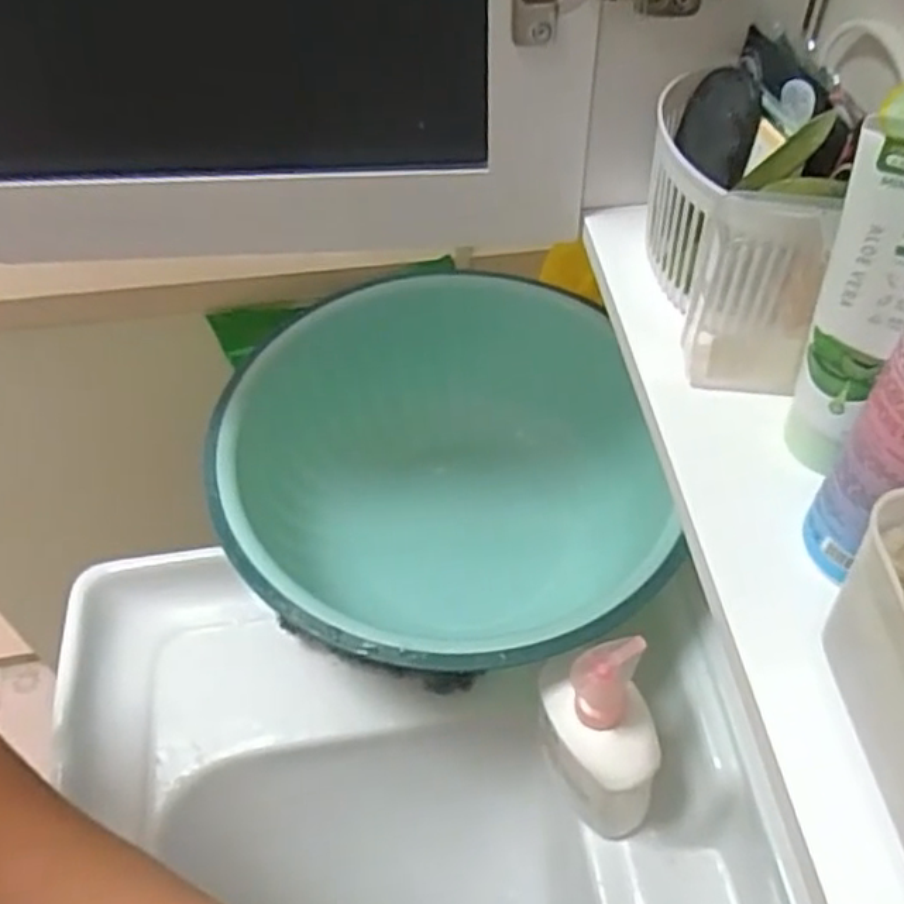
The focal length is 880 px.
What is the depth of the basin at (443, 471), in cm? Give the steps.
Edge pixels: (204, 480), (667, 480)
Actual size: about 35.5 cm
Size in the image = 667 - 204 = 463 px
Depth = focal length * actual size / size in the image = 880 * 35.5 / 463 = 67.5 cm
